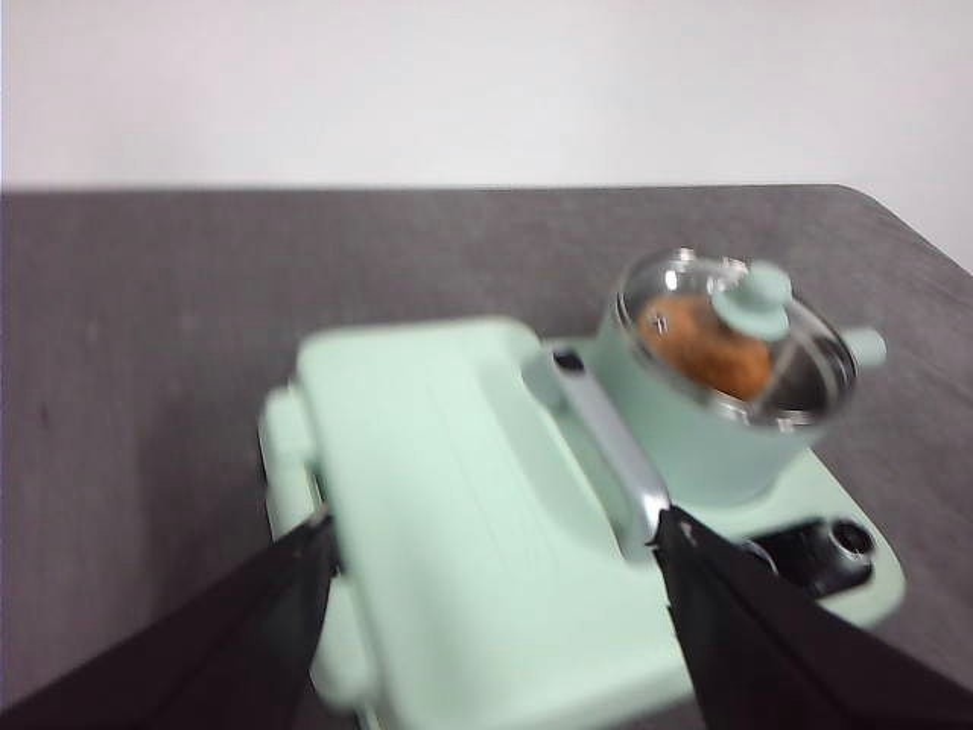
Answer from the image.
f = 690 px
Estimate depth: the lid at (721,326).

About 42.3 centimeters from the camera.

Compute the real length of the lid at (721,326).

around 15.4 centimeters

